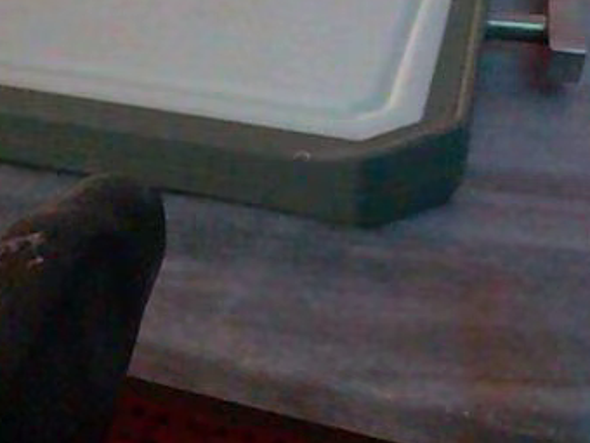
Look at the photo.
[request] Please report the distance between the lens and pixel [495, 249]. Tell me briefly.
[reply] Depth: 170 mm.
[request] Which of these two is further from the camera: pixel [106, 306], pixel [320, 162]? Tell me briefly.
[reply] Pixel [320, 162] is the more distant one.
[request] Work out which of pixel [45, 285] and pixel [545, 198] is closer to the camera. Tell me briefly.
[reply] Pixel [45, 285] is nearer.
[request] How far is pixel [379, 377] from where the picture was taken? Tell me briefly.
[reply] 145 mm or so.
